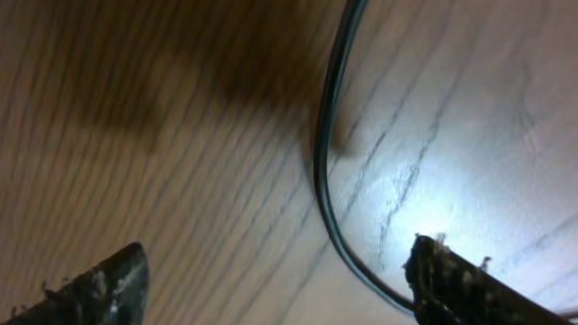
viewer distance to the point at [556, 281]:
0.150m.
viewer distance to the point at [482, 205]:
0.134m.
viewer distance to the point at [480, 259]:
0.144m.
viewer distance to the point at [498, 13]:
0.105m.
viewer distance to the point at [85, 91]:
0.111m.
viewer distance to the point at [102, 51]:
0.106m.
